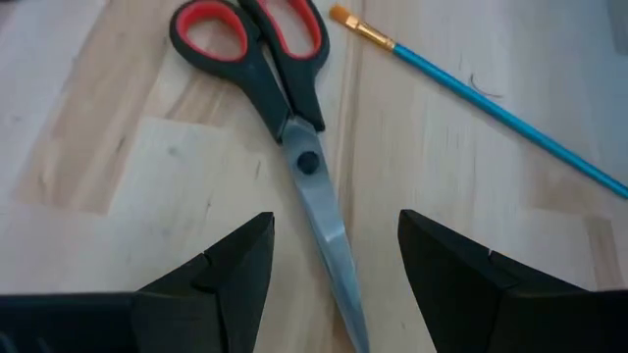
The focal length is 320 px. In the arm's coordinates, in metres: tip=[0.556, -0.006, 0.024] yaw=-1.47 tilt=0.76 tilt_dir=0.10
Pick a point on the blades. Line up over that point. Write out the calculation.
Blades: at (329, 235)
Where the gripper would land: (338, 243)
Offset right in the image ≈ -0.004 m
Offset up in the image ≈ 0.002 m
Image right, in the arm's axes = (cos(yaw), sin(yaw)) = (cos(-1.47), sin(-1.47)) = (0.101, -0.995)
Image up, in the arm's axes = (-sin(yaw), cos(yaw)) = (0.995, 0.101)
Move = offset right × image right + offset up × image up = -0.004 × (0.101, -0.995) + 0.002 × (0.995, 0.101) = (0.002, 0.004) m
New position = tip + move = (0.556, -0.006) + (0.002, 0.004) = (0.558, -0.002) m
Distance to move = √(0.002² + 0.004²) = 0.004 m
Lined up before the move (within 0.02 m)? 0.004 < 0.02, so yes
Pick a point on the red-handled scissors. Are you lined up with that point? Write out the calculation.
Red-handled scissors: at (293, 127)
Where the gripper would land: (338, 243)
Offset right in the image ≈ -0.019 m
Offset up in the image ≈ 0.051 m
Image right, in the arm's axes = (cos(yaw), sin(yaw)) = (cos(-1.47), sin(-1.47)) = (0.101, -0.995)
Image up, in the arm's axes = (-sin(yaw), cos(yaw)) = (0.995, 0.101)
Move = offset right × image right + offset up × image up = -0.019 × (0.101, -0.995) + 0.051 × (0.995, 0.101) = (0.049, 0.024) m
New position = tip + move = (0.556, -0.006) + (0.049, 0.024) = (0.605, 0.018) m
Distance to move = √(0.049² + 0.024²) = 0.055 m
Lined up (within 0.02 m)? 0.055 ≥ 0.02, so no
